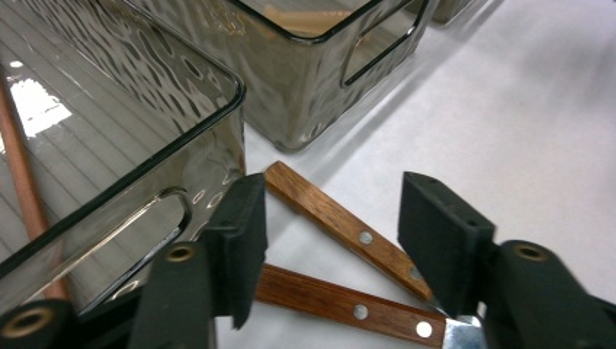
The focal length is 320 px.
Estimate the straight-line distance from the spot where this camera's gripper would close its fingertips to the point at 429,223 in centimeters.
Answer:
3.8

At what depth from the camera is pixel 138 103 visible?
185 mm

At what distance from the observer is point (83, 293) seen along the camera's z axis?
13.0cm

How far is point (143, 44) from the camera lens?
132 mm

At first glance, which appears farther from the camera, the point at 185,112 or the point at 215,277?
the point at 185,112

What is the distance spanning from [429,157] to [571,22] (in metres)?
0.25

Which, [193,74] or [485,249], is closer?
[485,249]

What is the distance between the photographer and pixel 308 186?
161 millimetres

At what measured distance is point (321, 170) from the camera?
0.588 ft

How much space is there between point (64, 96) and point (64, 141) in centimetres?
3.4

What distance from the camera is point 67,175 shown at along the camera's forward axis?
0.16m

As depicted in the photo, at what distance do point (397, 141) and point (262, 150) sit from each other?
8.4 cm

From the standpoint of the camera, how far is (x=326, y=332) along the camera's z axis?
0.14 m

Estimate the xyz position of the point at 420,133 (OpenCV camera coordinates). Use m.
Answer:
(0.073, -0.027, 0.203)

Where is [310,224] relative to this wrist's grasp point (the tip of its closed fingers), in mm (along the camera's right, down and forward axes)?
(-8, 18, 48)

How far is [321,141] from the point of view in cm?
19.0

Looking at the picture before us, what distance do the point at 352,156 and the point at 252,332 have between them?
0.350 ft

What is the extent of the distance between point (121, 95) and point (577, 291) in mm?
217

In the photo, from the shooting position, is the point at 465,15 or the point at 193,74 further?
the point at 465,15

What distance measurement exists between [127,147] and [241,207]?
0.12 meters

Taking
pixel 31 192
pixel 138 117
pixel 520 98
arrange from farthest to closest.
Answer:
pixel 520 98 → pixel 138 117 → pixel 31 192

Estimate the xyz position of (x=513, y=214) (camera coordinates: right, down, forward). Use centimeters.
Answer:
(11.8, 2.3, 18.0)

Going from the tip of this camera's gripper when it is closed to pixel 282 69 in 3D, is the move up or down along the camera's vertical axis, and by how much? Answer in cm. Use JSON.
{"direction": "up", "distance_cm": 5.2}

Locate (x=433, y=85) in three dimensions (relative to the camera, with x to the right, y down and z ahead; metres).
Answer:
(0.092, -0.066, 0.229)

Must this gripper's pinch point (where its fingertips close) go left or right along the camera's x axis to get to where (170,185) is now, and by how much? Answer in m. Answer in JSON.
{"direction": "left", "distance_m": 0.051}

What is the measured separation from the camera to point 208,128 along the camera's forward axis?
0.09 metres

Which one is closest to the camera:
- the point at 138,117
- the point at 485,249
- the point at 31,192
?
the point at 485,249
